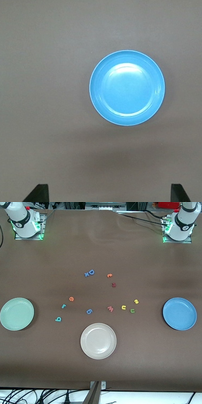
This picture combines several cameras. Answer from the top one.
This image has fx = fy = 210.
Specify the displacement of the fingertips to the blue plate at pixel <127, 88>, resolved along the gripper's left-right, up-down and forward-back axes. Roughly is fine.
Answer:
2 cm to the right / 9 cm up / 40 cm forward
